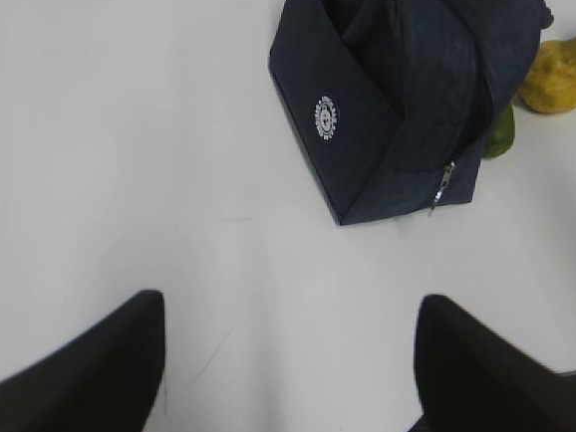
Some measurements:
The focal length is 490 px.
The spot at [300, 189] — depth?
Looks like 26.9 cm.
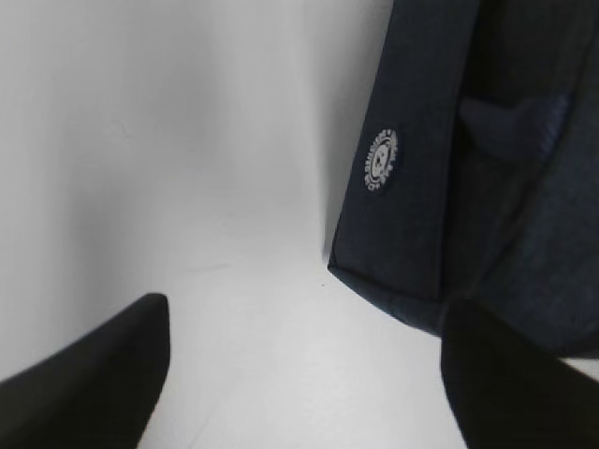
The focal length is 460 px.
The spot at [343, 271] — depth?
Looks like 28.9 cm.
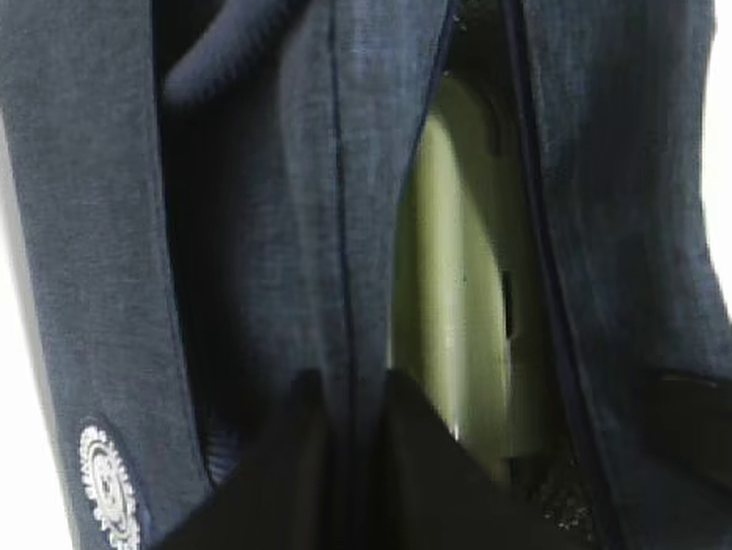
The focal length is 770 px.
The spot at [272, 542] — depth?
Looks like 7.3 cm.
